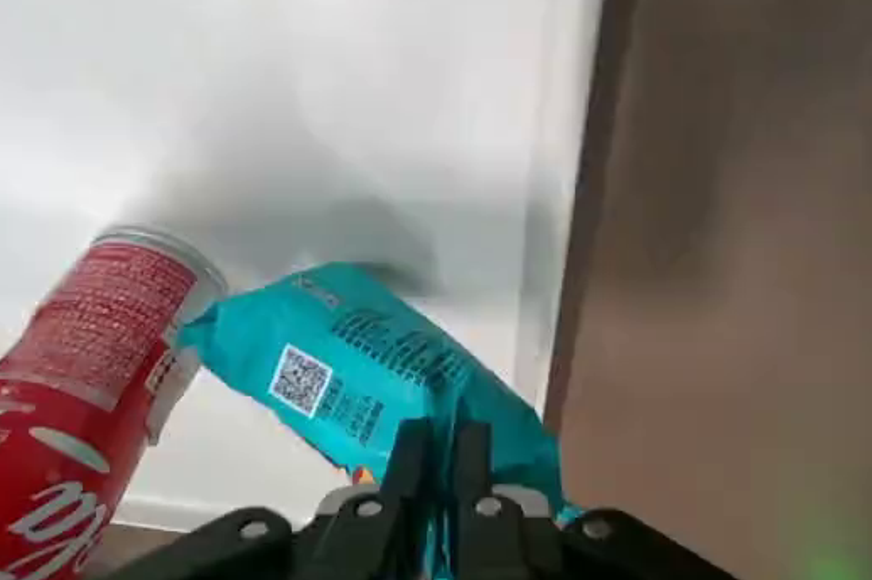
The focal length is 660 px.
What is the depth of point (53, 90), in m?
0.191
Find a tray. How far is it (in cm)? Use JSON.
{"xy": [280, 0], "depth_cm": 16.5}
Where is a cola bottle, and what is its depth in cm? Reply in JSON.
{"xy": [58, 392], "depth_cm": 17.8}
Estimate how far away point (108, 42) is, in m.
0.179
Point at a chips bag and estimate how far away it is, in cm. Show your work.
Location: (371, 363)
Edges: (345, 469), (446, 332)
Size in pixels = √((446 − 345)² + (469 − 332)²) = 170 px
Physical size ≈ 4.2 cm
Distance = focal length × physical size / size in pixels = 660 × 4.2 / 170 = 16.3 cm
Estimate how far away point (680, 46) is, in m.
0.162
